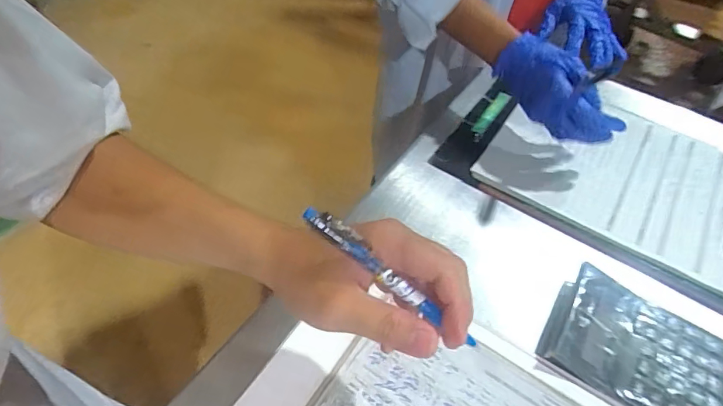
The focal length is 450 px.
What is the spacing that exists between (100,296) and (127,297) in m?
0.07

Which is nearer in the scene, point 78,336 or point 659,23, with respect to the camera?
point 78,336

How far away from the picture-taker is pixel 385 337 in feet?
0.87

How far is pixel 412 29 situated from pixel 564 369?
0.42 m

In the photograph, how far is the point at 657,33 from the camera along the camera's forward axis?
2.27m

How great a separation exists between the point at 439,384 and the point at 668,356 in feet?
0.67

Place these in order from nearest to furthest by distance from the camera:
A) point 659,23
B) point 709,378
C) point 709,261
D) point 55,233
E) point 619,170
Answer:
1. point 709,378
2. point 709,261
3. point 619,170
4. point 55,233
5. point 659,23

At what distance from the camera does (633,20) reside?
7.701 ft

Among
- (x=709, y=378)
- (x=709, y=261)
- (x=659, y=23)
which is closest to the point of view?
(x=709, y=378)

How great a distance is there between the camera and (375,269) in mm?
270

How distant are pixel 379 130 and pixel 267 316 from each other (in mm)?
563

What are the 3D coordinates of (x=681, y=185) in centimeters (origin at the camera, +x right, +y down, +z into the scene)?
(38.1, -2.2, 51.9)

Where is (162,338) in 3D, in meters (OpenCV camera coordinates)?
(-0.535, 0.362, 1.272)

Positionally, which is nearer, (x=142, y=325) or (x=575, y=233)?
(x=575, y=233)

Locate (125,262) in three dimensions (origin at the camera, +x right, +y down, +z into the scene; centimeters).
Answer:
(-66.9, 16.7, 133.5)

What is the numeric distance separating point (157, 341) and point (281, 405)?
1031 millimetres

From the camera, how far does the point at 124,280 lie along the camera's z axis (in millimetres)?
1337

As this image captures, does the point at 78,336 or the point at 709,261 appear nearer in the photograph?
the point at 709,261

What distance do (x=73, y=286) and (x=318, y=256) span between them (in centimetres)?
130.1

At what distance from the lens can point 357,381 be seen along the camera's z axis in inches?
15.18

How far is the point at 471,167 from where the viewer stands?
52.2 centimetres

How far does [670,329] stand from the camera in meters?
0.40

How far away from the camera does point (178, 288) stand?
136.2 centimetres
